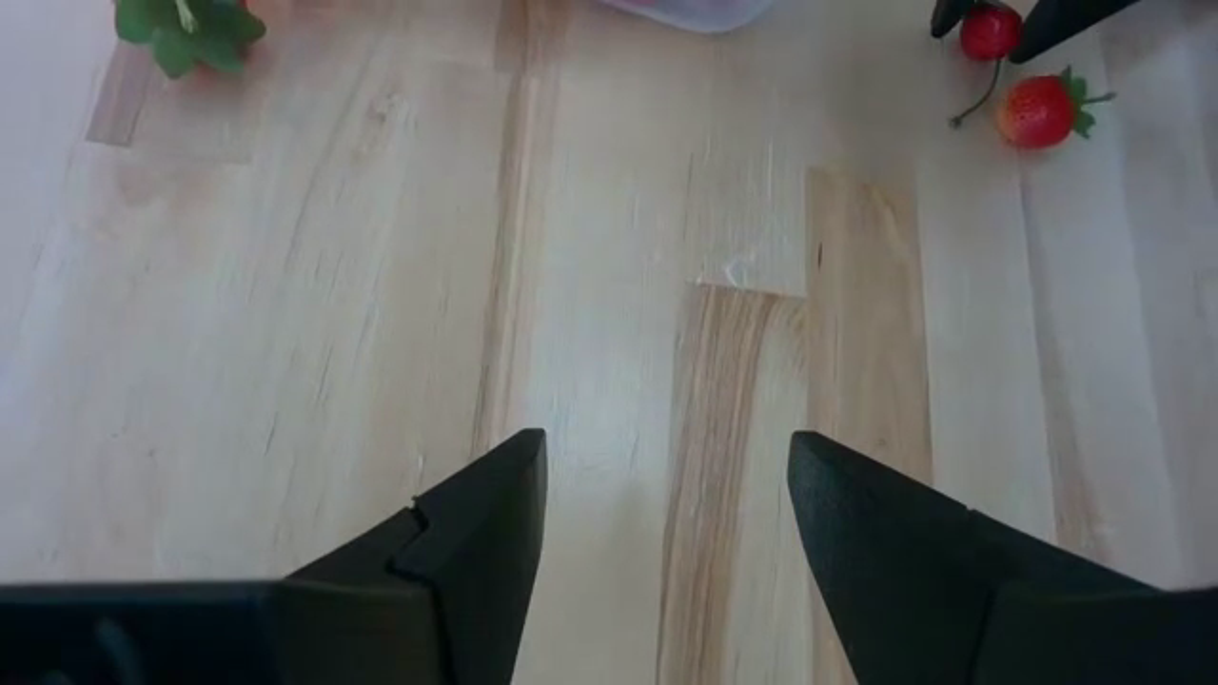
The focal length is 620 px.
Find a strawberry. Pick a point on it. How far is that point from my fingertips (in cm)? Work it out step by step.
Where the fingertips would meet: at (671, 456), depth: about 11.0 cm
Strawberry: at (1041, 113), depth: about 22.4 cm
Ahead = object depth - fingertip depth = 22.4 - 11.0 = 11.4 cm
Right of the fingertips: about 14.7 cm
Down from the fingertips: about -10.6 cm
Straight-line distance = sqrt(ahead^2 + right^2 + down^2) = sqrt(11.4^2 + 14.7^2 + (-10.6)^2) = 21.4 cm
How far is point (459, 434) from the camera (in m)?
0.173
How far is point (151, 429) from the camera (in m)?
0.159
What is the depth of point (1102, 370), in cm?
21.6
